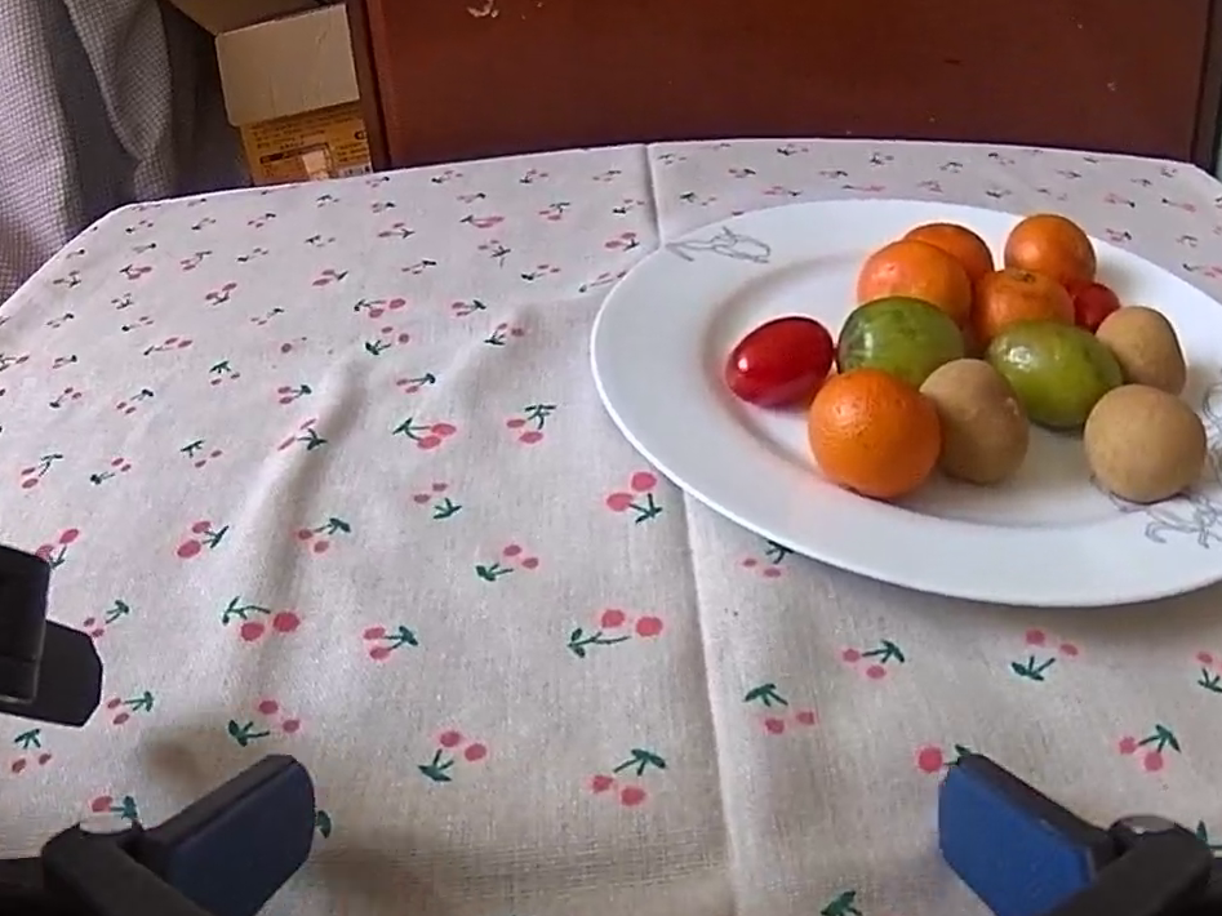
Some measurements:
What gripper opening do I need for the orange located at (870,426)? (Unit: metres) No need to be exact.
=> 0.03 metres
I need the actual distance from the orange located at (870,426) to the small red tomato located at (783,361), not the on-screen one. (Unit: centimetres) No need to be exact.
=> 4 centimetres
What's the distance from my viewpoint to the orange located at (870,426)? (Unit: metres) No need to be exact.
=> 0.20 metres
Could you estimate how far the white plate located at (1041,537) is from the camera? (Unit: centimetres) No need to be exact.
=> 19 centimetres
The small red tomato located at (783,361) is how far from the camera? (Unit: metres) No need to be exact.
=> 0.23 metres
